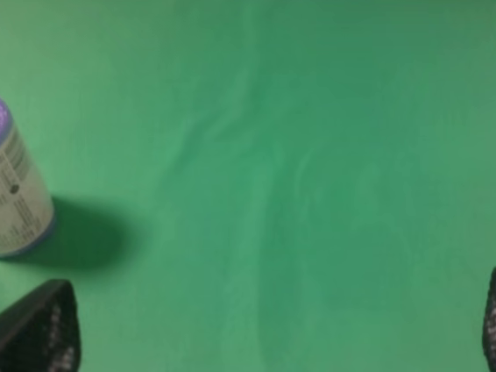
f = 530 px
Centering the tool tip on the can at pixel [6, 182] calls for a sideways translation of 16.7 cm to the left.
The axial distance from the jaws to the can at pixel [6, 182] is 21.6 cm.
